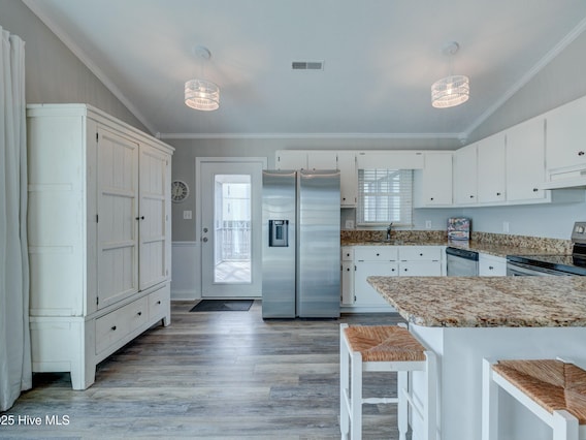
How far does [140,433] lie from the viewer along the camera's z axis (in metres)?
1.68

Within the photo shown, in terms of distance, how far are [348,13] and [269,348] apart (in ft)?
9.83

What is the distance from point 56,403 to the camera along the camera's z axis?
1.95m

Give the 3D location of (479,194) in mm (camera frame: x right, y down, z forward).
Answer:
(2215, -300, 3219)

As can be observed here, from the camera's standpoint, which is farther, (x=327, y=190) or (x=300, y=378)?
(x=327, y=190)

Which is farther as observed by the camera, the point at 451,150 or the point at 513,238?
the point at 451,150

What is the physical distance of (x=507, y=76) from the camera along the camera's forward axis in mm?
2901

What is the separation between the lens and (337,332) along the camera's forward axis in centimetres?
303

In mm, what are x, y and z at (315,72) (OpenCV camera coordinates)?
(241, -1544, 2944)

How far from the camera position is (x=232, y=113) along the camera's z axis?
367cm

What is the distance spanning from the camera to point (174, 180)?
13.8ft

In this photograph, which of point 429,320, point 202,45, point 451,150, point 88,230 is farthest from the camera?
point 451,150

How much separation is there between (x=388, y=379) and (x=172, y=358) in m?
1.81

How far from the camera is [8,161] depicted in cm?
192

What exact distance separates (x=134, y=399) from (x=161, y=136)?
3.41 m

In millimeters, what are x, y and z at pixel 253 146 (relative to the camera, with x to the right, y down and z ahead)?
(-570, -1082, 4162)

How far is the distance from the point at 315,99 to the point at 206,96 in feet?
4.42

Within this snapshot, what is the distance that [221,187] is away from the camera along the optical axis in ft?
13.9

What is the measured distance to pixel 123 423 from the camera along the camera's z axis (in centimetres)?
175

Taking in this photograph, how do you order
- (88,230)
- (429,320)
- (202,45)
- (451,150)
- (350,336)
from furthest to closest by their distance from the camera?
(451,150) > (202,45) > (88,230) > (350,336) > (429,320)

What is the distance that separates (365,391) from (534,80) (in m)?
3.46

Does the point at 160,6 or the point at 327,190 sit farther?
the point at 327,190

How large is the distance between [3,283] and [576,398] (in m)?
2.87
